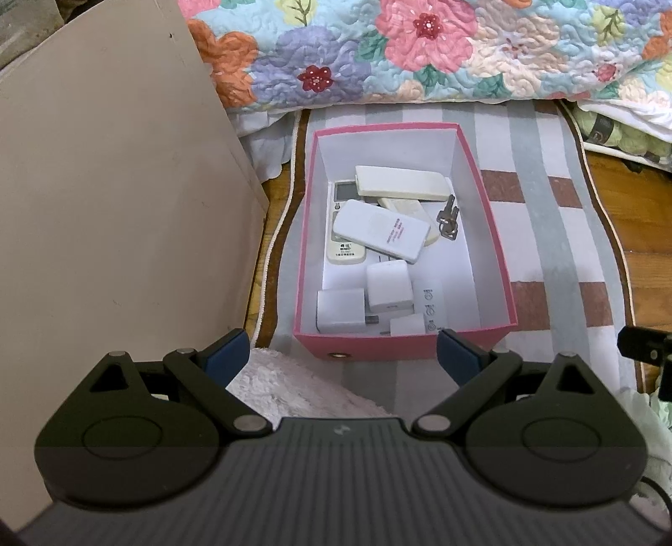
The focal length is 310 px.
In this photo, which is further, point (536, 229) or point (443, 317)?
point (536, 229)

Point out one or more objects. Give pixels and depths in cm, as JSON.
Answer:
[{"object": "pink box", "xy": [496, 235], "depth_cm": 29.2}, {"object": "fluffy white mat", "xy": [290, 391], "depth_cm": 21.7}]

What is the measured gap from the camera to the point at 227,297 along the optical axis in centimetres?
35.5

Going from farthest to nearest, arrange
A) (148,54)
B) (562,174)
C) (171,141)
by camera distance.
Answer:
(562,174), (171,141), (148,54)

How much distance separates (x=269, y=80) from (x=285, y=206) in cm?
19.9

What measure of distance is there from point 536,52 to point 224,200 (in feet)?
1.57

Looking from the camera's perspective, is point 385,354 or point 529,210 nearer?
point 385,354

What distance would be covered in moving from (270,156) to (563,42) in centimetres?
50.2

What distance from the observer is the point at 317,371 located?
1.155 ft

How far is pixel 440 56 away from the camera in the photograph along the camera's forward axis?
1.258ft

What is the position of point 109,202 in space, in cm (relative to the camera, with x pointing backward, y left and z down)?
(-17.4, 16.1, -3.9)

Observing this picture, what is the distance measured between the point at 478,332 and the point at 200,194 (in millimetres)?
301

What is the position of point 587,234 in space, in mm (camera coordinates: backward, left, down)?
(-387, -397, -40)

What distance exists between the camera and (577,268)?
1.193 feet

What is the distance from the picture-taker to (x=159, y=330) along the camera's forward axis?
0.23 m

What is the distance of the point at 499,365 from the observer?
0.08 metres

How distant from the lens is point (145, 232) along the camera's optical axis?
0.710ft

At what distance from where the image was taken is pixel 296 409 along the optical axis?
0.675 feet
